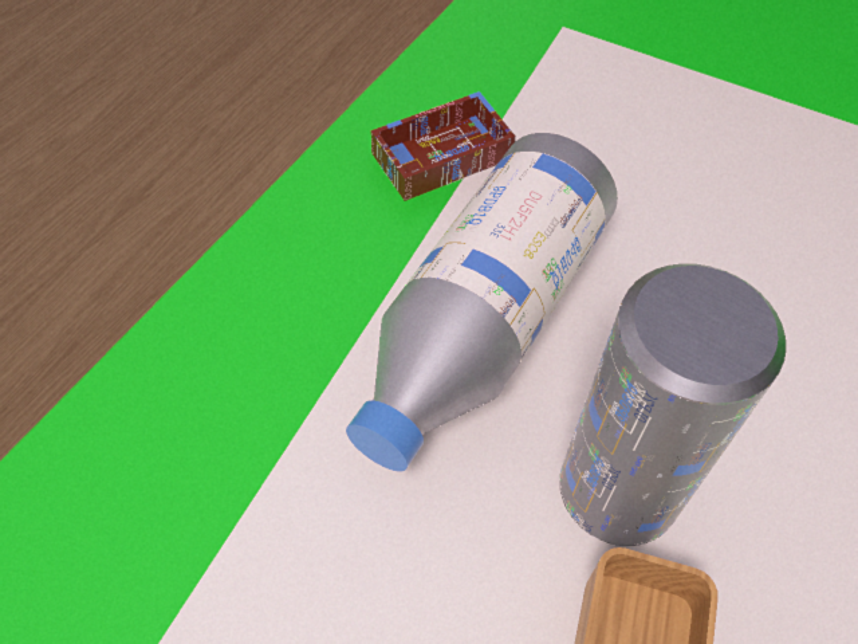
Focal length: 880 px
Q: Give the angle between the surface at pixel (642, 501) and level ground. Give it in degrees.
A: 90
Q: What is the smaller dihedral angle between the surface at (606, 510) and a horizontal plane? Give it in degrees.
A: 90
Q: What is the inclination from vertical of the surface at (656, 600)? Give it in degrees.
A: 90
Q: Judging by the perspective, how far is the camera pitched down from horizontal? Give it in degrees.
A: 56
